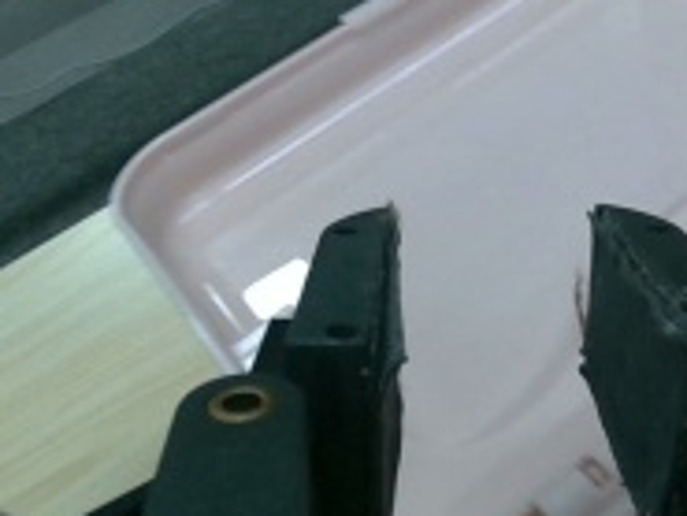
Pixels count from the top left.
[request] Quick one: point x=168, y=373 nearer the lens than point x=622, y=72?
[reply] No
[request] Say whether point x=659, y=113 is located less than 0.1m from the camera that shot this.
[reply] No
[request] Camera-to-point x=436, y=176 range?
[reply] 0.240m
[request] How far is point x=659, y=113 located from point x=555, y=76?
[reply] 0.037m
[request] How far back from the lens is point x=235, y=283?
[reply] 0.236m
